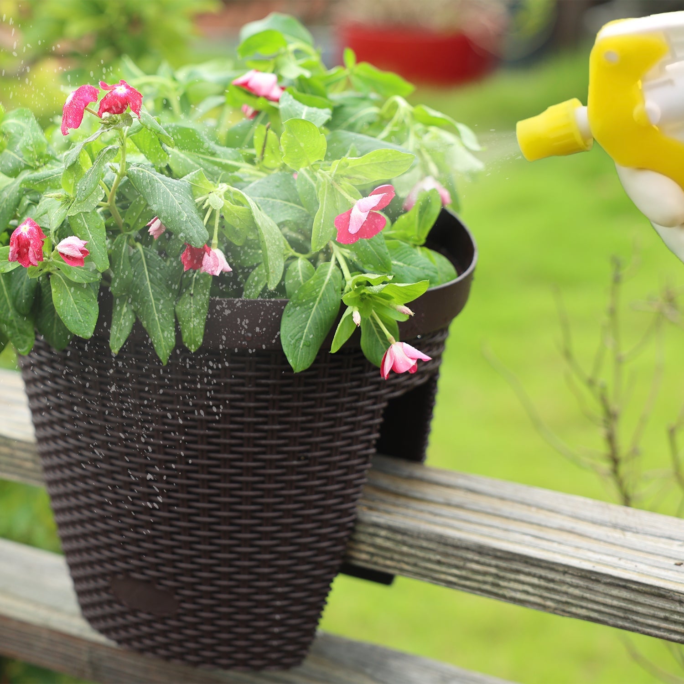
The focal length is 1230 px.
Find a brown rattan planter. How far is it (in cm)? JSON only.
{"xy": [224, 472], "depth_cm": 76.8}
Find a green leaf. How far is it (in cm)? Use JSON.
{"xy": [154, 300], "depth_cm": 71.4}
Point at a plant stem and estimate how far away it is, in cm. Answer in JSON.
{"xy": [116, 183], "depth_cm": 71.5}
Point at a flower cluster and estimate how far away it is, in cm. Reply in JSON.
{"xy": [106, 103], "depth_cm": 67.8}
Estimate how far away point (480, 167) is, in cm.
87.2
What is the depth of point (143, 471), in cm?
77.8
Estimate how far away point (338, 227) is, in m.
0.703
